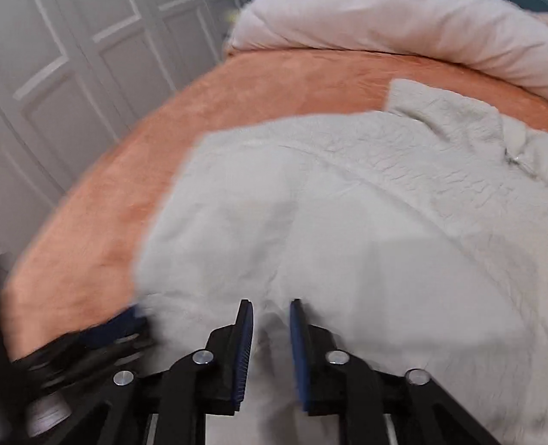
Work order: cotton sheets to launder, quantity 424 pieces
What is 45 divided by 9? 45 divided by 9 is 5.
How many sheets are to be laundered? 424 pieces
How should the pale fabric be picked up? Pinch a fold or edge gently and lift slowly so it doesn't snag or slip.
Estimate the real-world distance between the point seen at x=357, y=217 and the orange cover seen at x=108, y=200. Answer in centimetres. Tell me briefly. I get 32 centimetres.
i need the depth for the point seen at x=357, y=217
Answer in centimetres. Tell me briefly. The camera is 15 centimetres from the point seen at x=357, y=217.
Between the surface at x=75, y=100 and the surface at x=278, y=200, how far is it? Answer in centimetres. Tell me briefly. Around 103 centimetres.
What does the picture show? A black gripper is over a pale grey piece of fabric or clothing lying on an orange-brown surface, with a white pillow-like item behind it and grey panelled doors to the left.
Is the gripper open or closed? Slightly open
